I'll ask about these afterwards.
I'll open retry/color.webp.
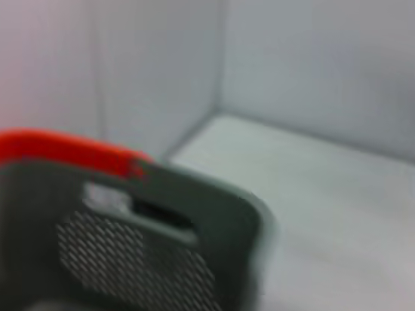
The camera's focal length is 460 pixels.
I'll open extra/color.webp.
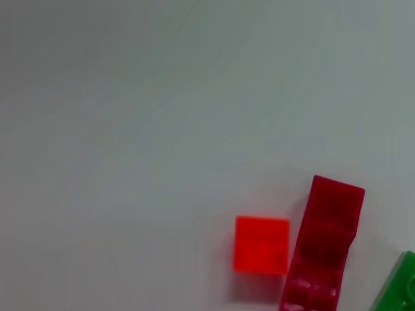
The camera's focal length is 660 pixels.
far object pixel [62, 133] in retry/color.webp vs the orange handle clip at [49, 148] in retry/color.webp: pixel [62, 133] in retry/color.webp
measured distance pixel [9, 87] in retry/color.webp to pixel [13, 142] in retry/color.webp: 0.05 m
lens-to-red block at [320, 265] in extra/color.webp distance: 0.19 m
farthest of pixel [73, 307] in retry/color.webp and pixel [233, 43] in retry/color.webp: pixel [233, 43] in retry/color.webp
